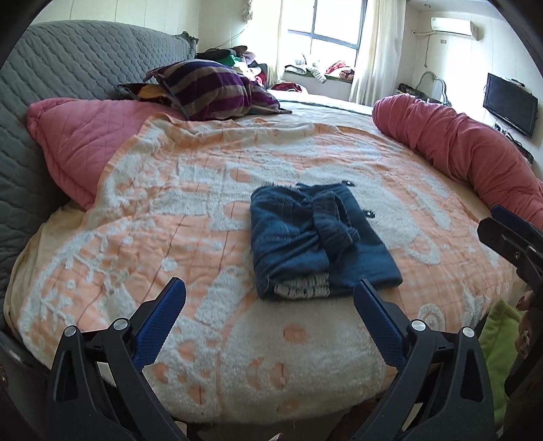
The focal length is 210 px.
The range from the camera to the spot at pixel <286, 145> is 0.593 metres.
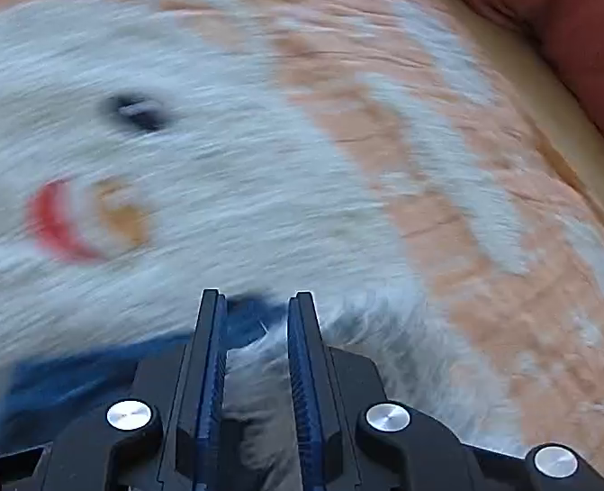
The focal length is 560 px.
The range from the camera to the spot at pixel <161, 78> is 0.279 metres.
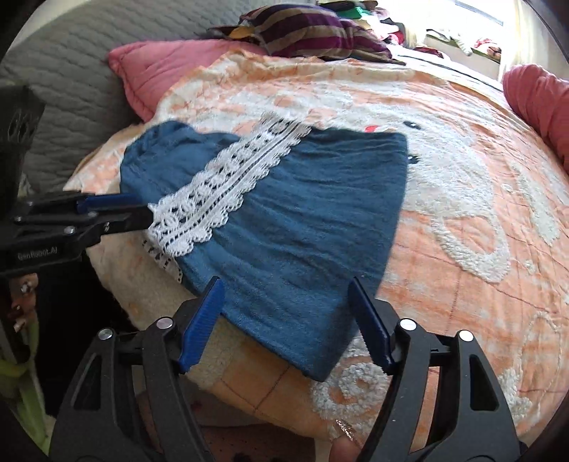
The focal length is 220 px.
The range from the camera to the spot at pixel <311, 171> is 0.196 metres.
